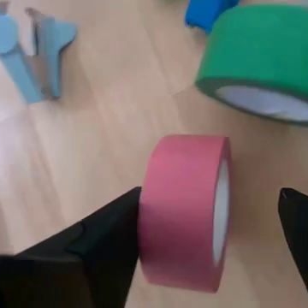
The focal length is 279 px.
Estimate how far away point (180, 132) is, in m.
0.153
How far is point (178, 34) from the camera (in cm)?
15.7
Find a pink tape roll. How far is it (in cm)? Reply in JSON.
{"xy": [184, 210], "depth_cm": 8.7}
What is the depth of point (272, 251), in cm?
13.6
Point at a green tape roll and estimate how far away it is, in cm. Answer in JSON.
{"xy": [286, 63], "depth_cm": 8.3}
